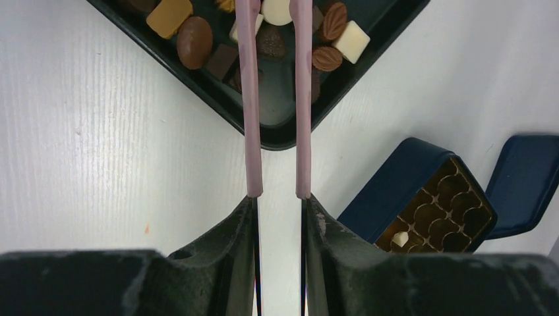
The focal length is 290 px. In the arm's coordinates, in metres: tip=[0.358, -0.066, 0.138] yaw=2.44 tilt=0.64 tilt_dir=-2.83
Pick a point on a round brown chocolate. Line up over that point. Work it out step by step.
Round brown chocolate: at (194, 39)
Where the gripper would land: (230, 134)
Offset right in the image ≈ -0.025 m
Offset up in the image ≈ 0.079 m
Image right, in the arm's axes = (cos(yaw), sin(yaw)) = (cos(2.44), sin(2.44)) = (-0.764, 0.645)
Image up, in the arm's axes = (-sin(yaw), cos(yaw)) = (-0.645, -0.764)
Move = offset right × image right + offset up × image up = -0.025 × (-0.764, 0.645) + 0.079 × (-0.645, -0.764) = (-0.032, -0.076) m
Goal = tip + move = (0.358, -0.066) + (-0.032, -0.076) = (0.326, -0.142) m
Distance to move = √((-0.032)² + (-0.076)²) = 0.082 m
Already lined up (within 0.02 m)? 0.082 ≥ 0.02, so no
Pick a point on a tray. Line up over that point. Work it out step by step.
Tray: at (383, 16)
Where the gripper would land: (230, 134)
Offset right in the image ≈ 0.155 m
Offset up in the image ≈ 0.103 m
Image right, in the arm's axes = (cos(yaw), sin(yaw)) = (cos(2.44), sin(2.44)) = (-0.764, 0.645)
Image up, in the arm's axes = (-sin(yaw), cos(yaw)) = (-0.645, -0.764)
Move = offset right × image right + offset up × image up = 0.155 × (-0.764, 0.645) + 0.103 × (-0.645, -0.764) = (-0.185, 0.021) m
Goal = tip + move = (0.358, -0.066) + (-0.185, 0.021) = (0.173, -0.045) m
Distance to move = √((-0.185)² + 0.021²) = 0.186 m
Already lined up (within 0.02 m)? 0.186 ≥ 0.02, so no
